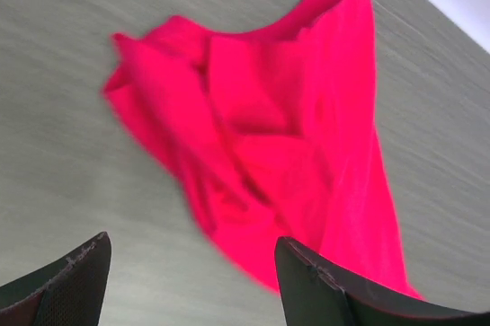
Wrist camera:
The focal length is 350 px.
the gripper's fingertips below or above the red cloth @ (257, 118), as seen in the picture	below
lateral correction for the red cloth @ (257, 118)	right
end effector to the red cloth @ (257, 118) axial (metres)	0.153
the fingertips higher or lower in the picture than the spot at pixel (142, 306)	higher
